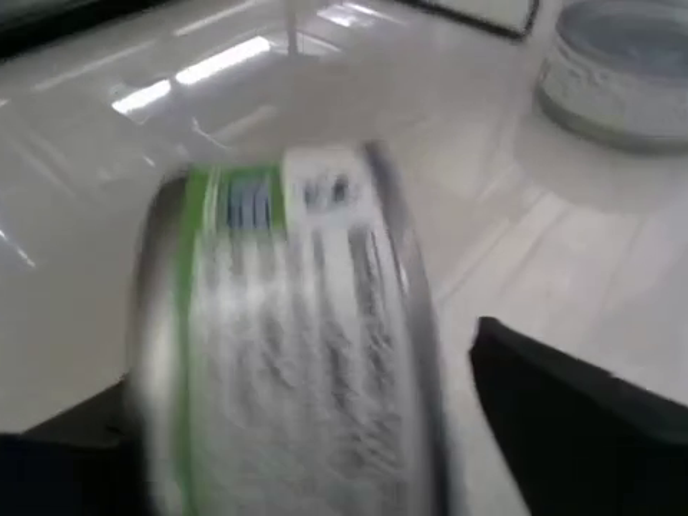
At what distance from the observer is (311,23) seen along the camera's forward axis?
0.988ft

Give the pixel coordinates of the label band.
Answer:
[273,287]

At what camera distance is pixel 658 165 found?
213 mm

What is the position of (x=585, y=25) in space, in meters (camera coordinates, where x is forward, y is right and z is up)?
(0.225, 0.112, 0.108)

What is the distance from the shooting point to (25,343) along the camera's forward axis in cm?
13.9

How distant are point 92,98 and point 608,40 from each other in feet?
0.821

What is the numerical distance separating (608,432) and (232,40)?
0.287 metres

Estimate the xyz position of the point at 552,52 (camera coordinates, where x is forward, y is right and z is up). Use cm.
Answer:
(21.8, 9.4, 9.3)

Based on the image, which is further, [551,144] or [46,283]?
[551,144]

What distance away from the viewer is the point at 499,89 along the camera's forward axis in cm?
25.2

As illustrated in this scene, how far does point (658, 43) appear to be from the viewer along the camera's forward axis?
0.212m

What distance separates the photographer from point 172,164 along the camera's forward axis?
20.1 cm

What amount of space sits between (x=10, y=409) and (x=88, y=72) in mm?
203

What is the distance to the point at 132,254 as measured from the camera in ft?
0.542

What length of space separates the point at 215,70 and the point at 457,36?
0.492ft

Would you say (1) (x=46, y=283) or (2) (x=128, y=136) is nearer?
(1) (x=46, y=283)

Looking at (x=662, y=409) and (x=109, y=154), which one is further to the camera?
(x=109, y=154)

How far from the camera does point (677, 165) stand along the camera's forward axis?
21.3 centimetres
